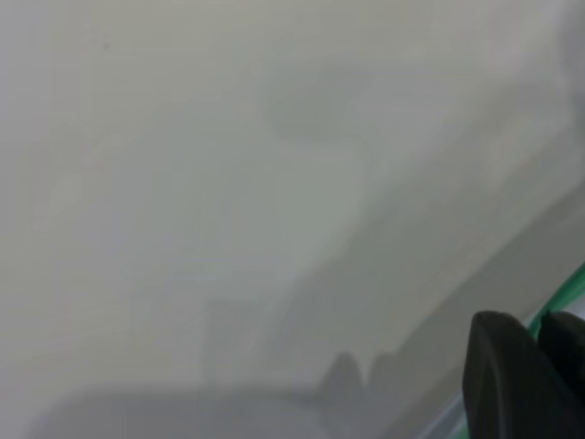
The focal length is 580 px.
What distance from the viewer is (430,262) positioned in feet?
0.69

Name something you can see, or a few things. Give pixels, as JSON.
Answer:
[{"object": "green strip", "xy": [571, 293]}]

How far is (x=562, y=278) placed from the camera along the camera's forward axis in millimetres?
220

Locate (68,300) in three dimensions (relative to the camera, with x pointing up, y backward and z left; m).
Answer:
(-0.027, -0.193, 0.073)

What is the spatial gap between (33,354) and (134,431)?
4.0 centimetres

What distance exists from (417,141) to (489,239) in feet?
0.15

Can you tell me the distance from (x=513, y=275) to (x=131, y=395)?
0.465 ft

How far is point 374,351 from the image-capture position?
0.20m

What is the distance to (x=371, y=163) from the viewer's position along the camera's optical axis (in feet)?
0.72

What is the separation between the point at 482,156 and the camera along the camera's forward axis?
0.755ft

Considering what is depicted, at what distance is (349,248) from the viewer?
21.2cm

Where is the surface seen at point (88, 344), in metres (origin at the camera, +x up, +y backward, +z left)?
(-0.040, -0.190, 0.066)

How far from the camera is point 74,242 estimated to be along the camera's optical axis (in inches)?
7.86

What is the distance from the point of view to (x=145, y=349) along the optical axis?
0.19 meters
